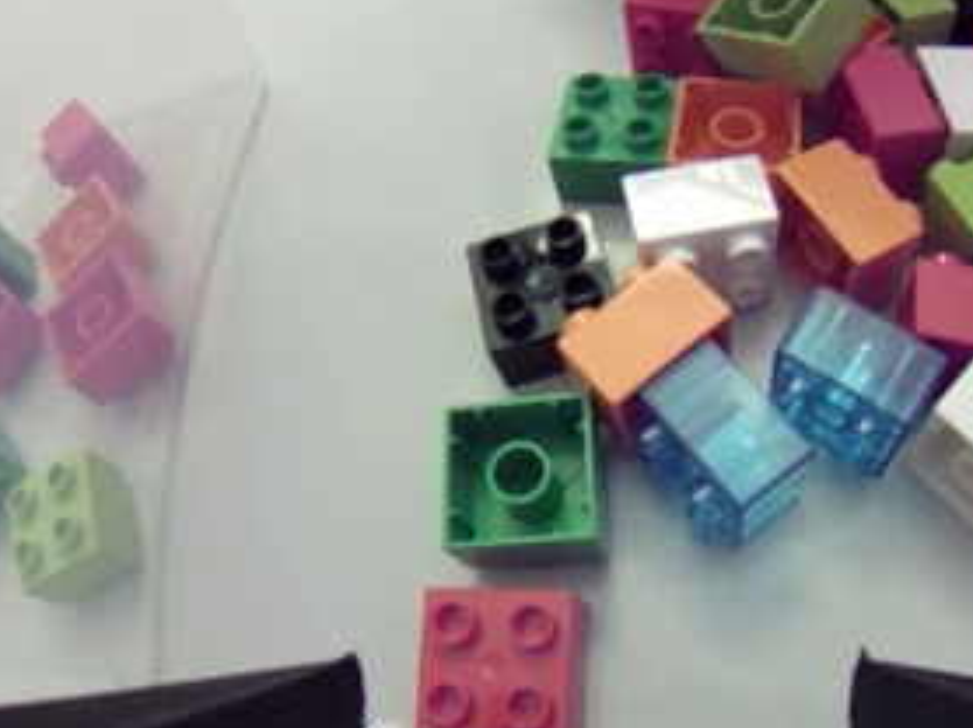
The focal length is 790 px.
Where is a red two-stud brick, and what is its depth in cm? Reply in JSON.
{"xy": [502, 635], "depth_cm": 15.4}
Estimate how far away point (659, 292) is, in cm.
15.9
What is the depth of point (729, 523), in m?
0.15
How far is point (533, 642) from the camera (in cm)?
15.2
